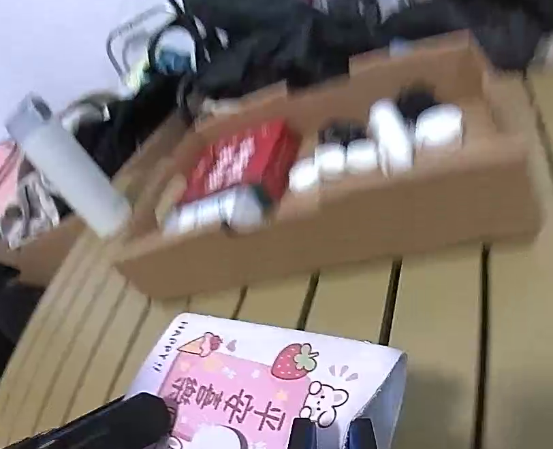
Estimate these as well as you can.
Prompt: What's the difference between how far the spot at (479,282) is and how far the spot at (142,405) is from the camera? No need to be exact.
Response: 0.10 m

Prompt: Can you tell how much farther the camera is from the spot at (54,314) than from the spot at (276,405)? No need to be exact.
Response: 0.37 m

Prompt: Estimate the real-world distance between the spot at (54,314) and the spot at (276,405). No need to be exact.
Response: 0.48 m

Prompt: Is the spot at (344,14) less than 1.6 m away from where the picture was taken? Yes or no?
Response: Yes

Prompt: Ranking the spot at (530,84) and the spot at (447,281) by distance from the camera, which comes out farther?
Response: The spot at (530,84)

Prompt: How far does the spot at (447,281) sit from the spot at (344,14)? No need to be exact.
Response: 0.73 m

